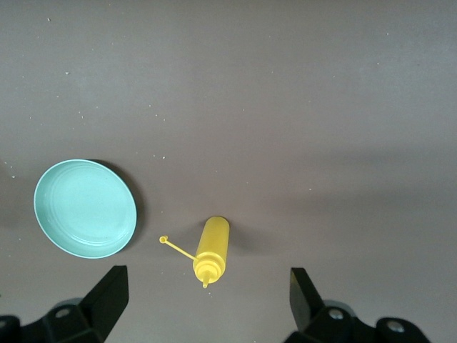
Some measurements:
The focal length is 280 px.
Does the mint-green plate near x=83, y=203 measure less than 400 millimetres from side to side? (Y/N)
Y
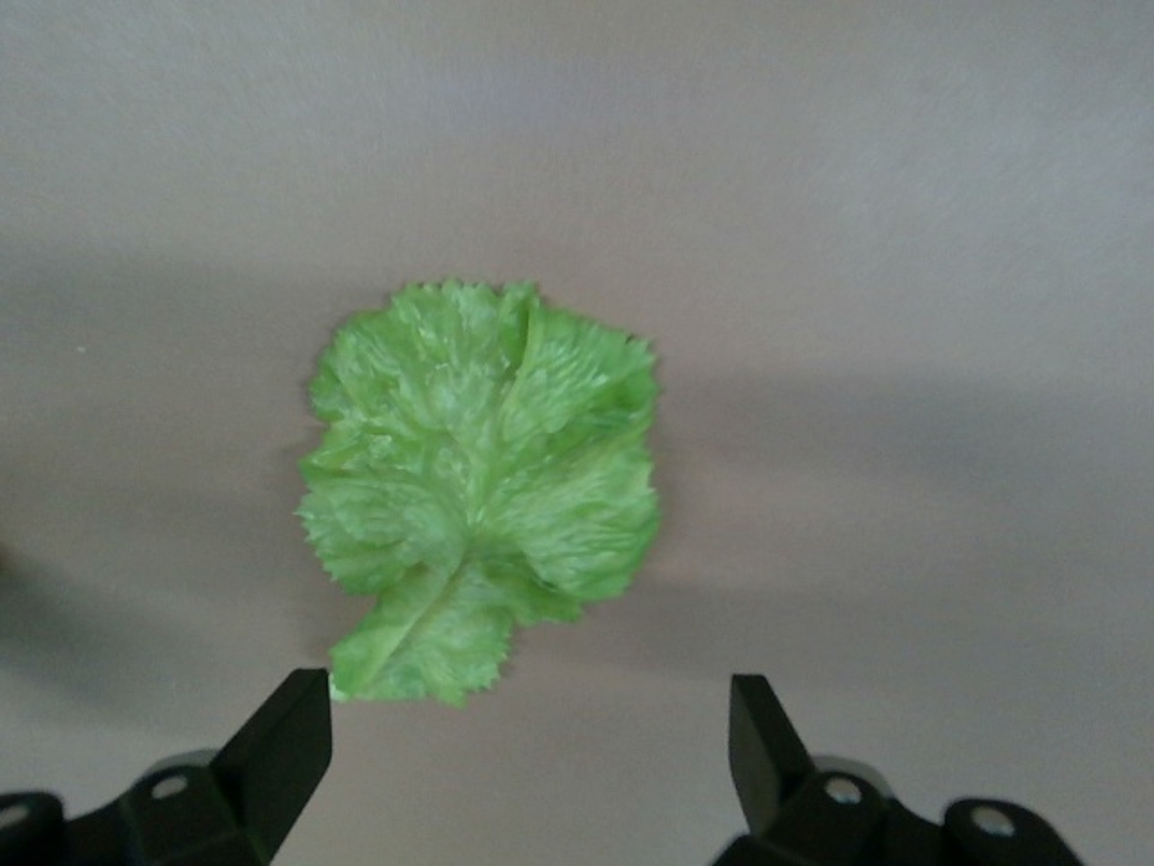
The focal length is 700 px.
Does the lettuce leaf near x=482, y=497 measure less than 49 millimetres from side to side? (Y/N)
N
